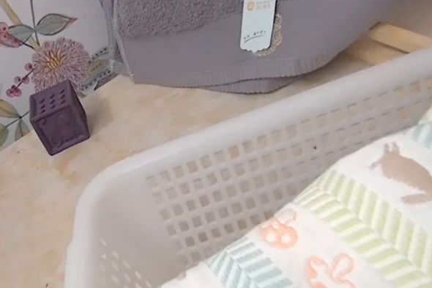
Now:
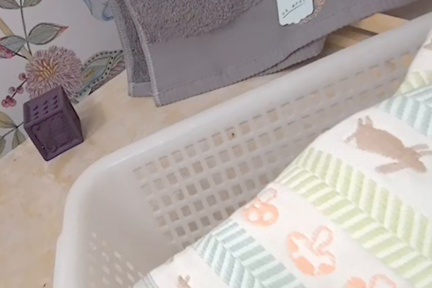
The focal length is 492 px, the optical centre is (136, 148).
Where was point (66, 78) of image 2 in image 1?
[72, 71]
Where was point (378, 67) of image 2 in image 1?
[403, 89]
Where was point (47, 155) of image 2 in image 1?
[52, 150]
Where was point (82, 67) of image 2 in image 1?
[89, 60]
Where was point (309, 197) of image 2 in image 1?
[330, 222]
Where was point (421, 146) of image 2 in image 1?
out of view
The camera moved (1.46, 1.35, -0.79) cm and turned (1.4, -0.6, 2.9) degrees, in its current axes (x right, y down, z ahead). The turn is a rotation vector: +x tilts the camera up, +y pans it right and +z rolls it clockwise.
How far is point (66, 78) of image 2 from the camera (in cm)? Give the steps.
Same point in image 1: (72, 71)
Lens distortion: small, but non-square pixels can throw off triangulation
Estimated depth: about 74.5 cm
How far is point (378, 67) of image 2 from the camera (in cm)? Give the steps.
Same point in image 1: (403, 89)
Lens distortion: small, but non-square pixels can throw off triangulation
Estimated depth: about 33.3 cm
